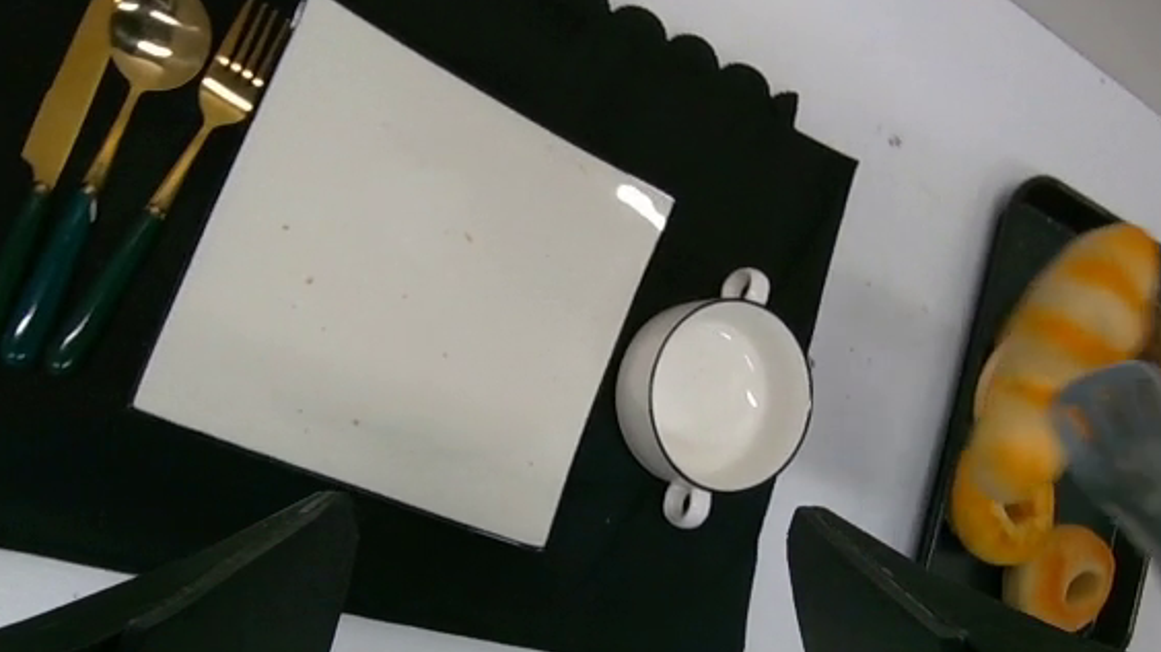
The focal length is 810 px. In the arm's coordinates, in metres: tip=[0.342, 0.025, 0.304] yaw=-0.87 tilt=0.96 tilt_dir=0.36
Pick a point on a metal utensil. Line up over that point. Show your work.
Metal utensil: pixel (243, 58)
Where the gripper would land: (352, 455)
Offset right in the picture ≈ -0.051 m
Offset up in the picture ≈ 0.187 m
Picture right, in the arm's axes = (cos(yaw), sin(yaw)) = (cos(-0.87), sin(-0.87)) = (0.645, -0.764)
Picture up, in the arm's axes = (-sin(yaw), cos(yaw)) = (0.764, 0.645)
Move = offset right * picture right + offset up * picture up = -0.051 * (0.645, -0.764) + 0.187 * (0.764, 0.645) = (0.110, 0.160) m
New position = tip + move = (0.342, 0.025) + (0.110, 0.160) = (0.452, 0.185) m
Distance to move = sqrt(0.110^2 + 0.160^2) = 0.194 m
Lined up already (within 0.02 m)? 0.194 >= 0.02, so no
